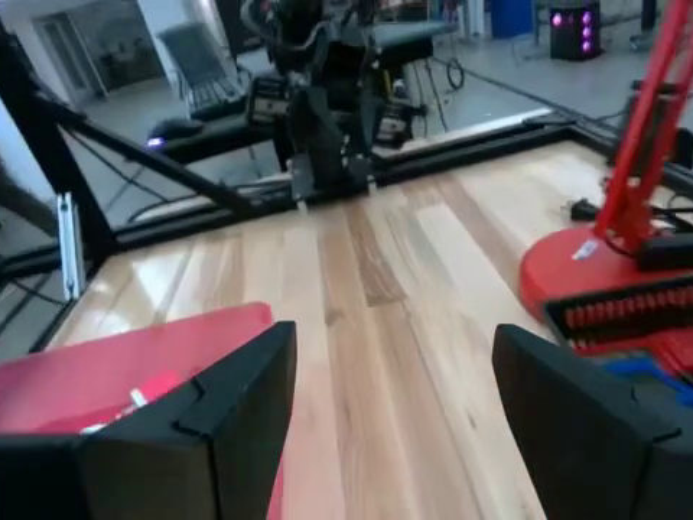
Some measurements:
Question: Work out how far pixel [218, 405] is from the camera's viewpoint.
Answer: about 6.7 centimeters

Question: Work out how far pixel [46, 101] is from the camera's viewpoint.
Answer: about 60.9 centimeters

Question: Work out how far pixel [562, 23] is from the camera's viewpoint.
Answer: about 473.2 centimeters

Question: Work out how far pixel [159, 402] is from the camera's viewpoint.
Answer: about 6.8 centimeters

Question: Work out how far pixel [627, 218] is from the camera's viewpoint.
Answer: about 35.9 centimeters

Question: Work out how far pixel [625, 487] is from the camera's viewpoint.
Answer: about 6.1 centimeters

